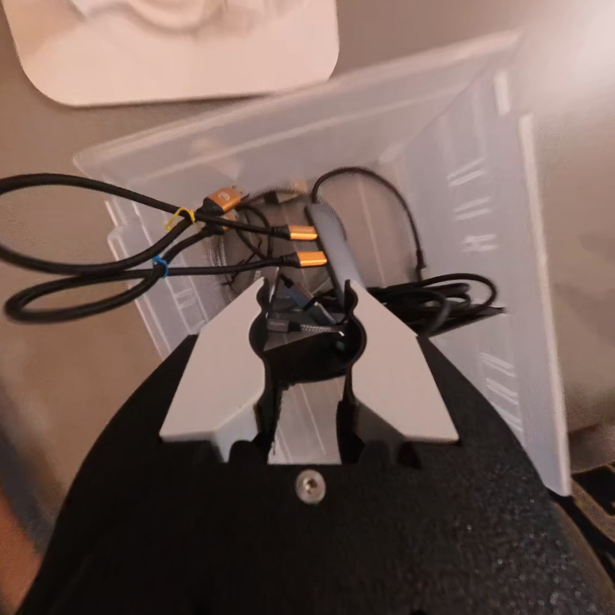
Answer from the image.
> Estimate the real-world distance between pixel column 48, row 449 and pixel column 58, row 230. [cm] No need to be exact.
about 20 centimetres
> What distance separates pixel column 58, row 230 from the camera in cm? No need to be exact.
about 20 centimetres
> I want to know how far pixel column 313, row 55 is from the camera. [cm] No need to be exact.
about 20 centimetres
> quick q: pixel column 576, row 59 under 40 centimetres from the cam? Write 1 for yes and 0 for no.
1
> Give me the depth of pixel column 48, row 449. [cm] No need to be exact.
about 24 centimetres
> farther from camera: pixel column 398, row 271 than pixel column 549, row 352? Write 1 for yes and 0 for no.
1
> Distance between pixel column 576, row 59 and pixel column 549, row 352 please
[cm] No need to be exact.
about 27 centimetres
